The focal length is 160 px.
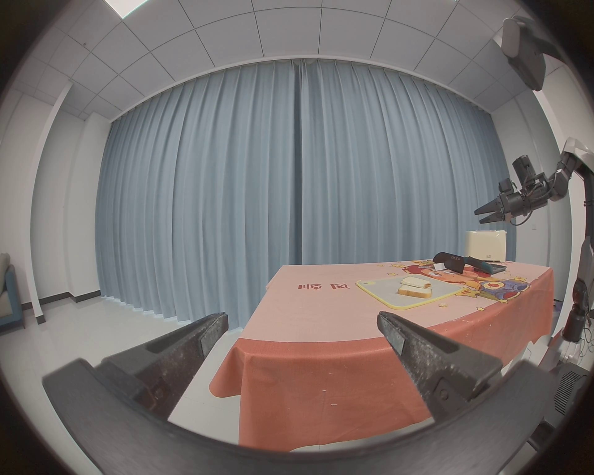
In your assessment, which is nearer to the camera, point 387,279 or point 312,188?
point 387,279

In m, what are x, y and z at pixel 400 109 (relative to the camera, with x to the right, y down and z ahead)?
(1.049, -1.266, 1.184)

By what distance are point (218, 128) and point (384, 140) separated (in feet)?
5.122

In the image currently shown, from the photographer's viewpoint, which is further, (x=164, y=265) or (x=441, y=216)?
(x=164, y=265)

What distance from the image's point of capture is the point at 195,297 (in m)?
1.299

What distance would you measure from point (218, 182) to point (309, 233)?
901 millimetres

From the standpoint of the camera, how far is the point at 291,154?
123.8 centimetres

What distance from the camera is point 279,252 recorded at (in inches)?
49.71

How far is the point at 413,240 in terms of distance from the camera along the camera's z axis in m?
1.218

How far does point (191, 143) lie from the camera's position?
1.283 meters

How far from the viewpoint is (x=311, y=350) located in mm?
180

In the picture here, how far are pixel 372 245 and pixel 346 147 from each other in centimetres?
85.6

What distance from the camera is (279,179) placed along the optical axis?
125.1cm

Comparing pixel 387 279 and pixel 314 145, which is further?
pixel 314 145

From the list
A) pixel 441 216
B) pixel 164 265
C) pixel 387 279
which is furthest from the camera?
pixel 164 265

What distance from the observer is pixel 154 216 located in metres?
1.296

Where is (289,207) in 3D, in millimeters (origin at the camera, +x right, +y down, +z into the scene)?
(-56, -215, 1223)

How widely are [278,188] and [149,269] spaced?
5.194 feet

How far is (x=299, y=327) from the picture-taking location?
237mm

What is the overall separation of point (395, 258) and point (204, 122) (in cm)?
223.2

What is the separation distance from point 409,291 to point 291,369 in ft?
1.024

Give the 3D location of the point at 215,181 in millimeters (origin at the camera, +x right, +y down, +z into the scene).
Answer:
(-724, -481, 1302)

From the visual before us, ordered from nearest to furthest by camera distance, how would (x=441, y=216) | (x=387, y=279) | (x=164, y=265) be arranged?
(x=387, y=279) → (x=441, y=216) → (x=164, y=265)
